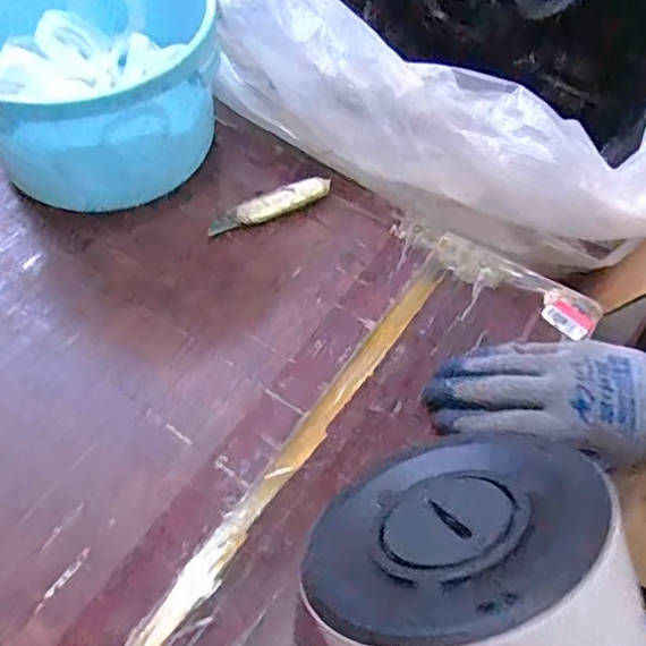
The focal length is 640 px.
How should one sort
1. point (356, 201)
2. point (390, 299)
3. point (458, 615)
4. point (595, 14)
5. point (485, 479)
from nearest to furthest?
point (458, 615), point (485, 479), point (390, 299), point (356, 201), point (595, 14)

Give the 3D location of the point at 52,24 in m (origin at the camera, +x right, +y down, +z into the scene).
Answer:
(-0.227, -0.251, 0.541)

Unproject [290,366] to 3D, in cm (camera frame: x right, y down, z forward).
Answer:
(-2.3, 3.1, 45.8)

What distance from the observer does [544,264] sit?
0.575 meters

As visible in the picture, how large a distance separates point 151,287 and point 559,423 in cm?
31.1

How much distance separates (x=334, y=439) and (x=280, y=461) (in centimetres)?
3.9

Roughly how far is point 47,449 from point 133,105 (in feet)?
0.814

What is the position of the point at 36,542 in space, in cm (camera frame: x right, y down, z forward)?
(-17.2, 13.2, 38.7)

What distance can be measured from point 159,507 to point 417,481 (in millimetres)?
176

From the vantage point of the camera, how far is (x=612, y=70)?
2.374 ft

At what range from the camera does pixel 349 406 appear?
443mm

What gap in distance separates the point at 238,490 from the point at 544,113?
0.373 m

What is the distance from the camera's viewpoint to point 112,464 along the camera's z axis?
41.6 cm

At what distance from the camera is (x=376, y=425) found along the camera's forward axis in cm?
43.3

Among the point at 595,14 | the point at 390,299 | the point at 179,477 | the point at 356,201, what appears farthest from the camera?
the point at 595,14

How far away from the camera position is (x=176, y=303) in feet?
1.617

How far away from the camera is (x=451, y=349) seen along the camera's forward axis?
0.473 m

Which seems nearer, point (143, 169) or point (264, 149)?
point (143, 169)

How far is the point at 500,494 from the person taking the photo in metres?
0.279

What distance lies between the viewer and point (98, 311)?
1.598ft

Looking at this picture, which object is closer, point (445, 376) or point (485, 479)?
point (485, 479)

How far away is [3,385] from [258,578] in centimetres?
22.4

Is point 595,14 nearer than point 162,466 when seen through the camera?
No
